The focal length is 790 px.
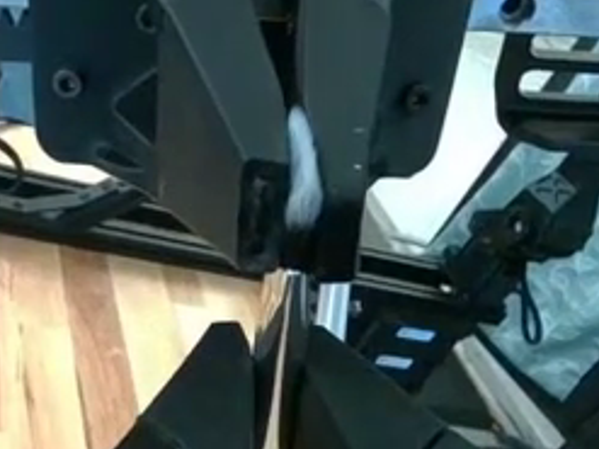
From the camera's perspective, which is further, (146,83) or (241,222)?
(146,83)

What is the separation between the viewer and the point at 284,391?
0.300 ft

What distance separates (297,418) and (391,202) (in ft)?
10.823

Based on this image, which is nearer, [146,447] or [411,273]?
[146,447]

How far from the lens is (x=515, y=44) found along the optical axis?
169mm

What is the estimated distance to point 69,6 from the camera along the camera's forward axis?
0.125 meters

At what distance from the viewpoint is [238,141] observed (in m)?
0.091

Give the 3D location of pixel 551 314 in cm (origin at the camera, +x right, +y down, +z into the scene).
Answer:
(73.2, 26.6, 241.7)

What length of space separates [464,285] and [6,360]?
0.523 meters

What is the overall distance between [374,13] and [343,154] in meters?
0.031

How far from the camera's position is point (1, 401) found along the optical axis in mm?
490

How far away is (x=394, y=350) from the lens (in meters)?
0.856

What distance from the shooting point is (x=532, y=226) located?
2.773ft

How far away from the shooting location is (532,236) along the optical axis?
2.776 ft

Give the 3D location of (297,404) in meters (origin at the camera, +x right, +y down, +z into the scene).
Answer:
(0.000, 0.020, 0.088)

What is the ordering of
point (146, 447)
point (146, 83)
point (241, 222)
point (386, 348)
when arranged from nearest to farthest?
point (146, 447)
point (241, 222)
point (146, 83)
point (386, 348)

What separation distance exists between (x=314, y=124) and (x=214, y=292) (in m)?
0.617

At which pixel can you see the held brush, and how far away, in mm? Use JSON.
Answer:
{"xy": [267, 367], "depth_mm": 93}
